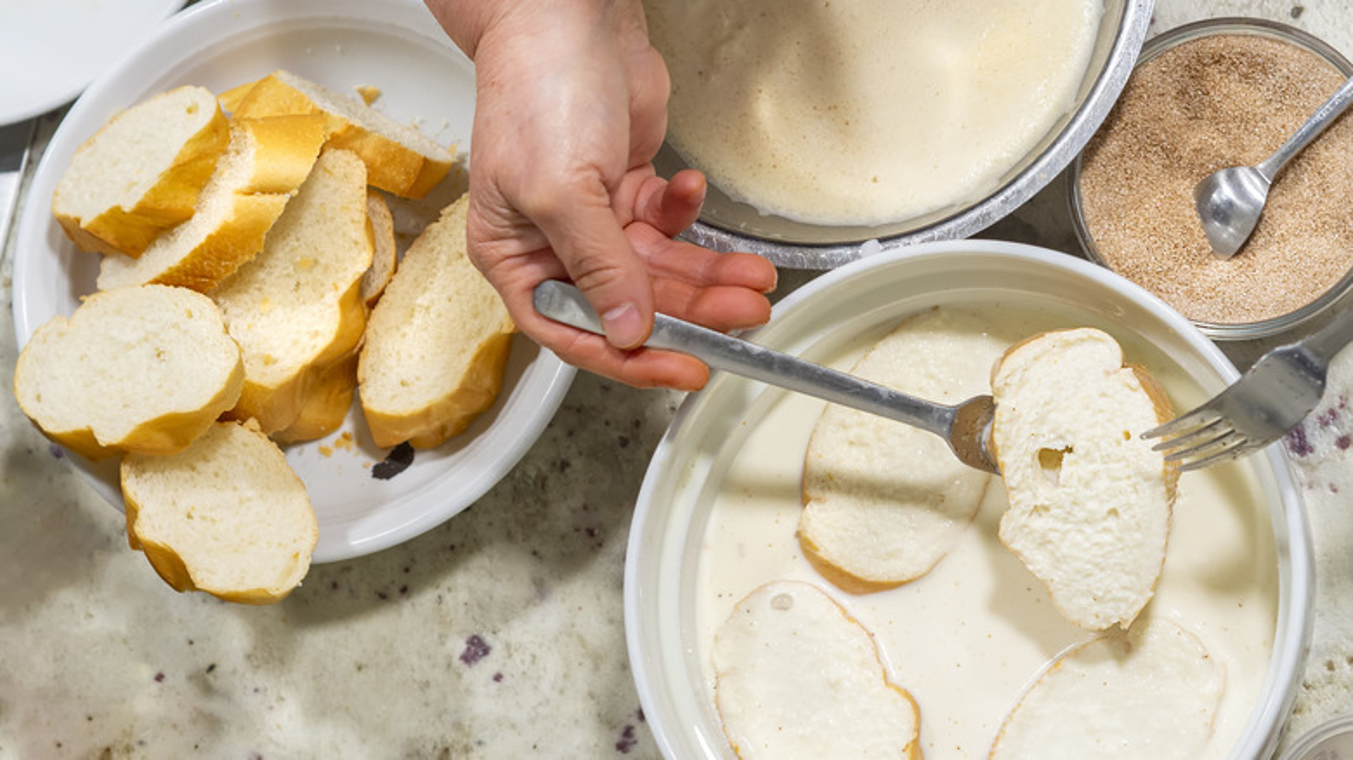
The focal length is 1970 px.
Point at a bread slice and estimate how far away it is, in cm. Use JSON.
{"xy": [1083, 474], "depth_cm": 64.4}
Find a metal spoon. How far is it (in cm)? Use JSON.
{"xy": [795, 373], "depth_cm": 65.3}
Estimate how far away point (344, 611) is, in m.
0.785
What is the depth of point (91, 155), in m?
0.731
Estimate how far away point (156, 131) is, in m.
0.723
